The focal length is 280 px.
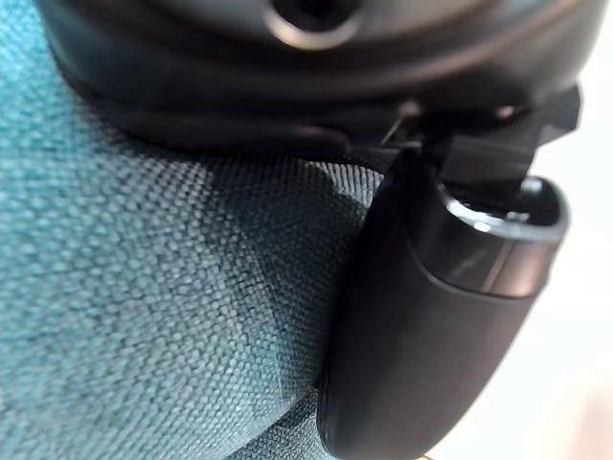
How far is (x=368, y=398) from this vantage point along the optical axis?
0.07 metres

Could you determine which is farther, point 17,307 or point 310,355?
point 310,355

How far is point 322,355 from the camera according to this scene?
7.5cm

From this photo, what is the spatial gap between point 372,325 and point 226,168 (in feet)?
0.15

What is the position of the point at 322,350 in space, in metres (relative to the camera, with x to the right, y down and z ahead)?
(0.001, 0.027, 0.075)

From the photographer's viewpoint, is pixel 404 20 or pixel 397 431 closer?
pixel 404 20

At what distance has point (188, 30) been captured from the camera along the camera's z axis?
3.8 centimetres

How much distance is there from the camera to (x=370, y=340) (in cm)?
6.2

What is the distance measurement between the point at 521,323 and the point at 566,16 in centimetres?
5.0

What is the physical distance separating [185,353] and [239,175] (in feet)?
0.12

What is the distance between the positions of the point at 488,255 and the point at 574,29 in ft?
0.11

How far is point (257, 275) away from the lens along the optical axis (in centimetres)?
6.3

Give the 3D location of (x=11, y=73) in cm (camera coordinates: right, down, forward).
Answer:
(-5.1, -2.9, 4.5)

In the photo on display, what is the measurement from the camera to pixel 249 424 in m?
0.07

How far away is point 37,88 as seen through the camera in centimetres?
4.7

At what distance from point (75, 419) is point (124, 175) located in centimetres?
4.3

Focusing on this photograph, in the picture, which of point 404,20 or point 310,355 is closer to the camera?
point 404,20

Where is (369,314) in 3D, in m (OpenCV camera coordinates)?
(0.011, 0.015, 0.062)

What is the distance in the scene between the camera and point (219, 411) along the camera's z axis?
0.209 feet

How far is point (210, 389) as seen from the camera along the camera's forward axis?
2.40 inches

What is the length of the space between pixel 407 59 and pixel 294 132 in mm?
22
